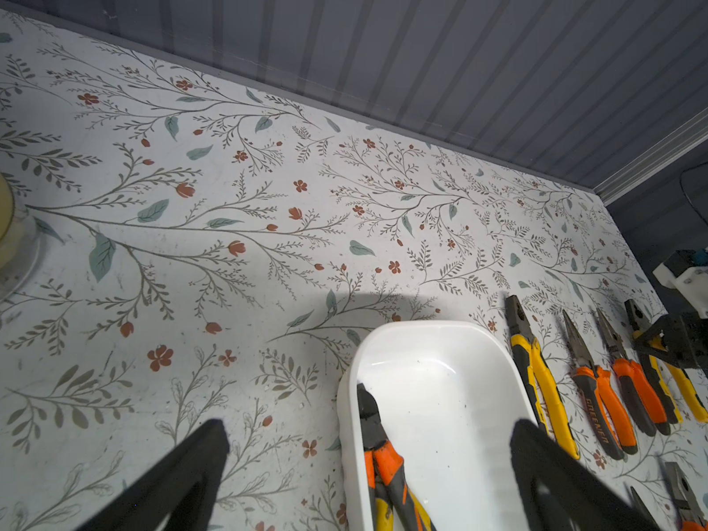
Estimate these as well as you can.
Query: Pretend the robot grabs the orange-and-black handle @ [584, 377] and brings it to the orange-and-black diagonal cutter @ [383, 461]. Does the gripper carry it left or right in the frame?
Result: left
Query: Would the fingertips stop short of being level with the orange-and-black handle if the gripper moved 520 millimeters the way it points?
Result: nope
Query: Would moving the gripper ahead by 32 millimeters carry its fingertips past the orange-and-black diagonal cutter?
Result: nope
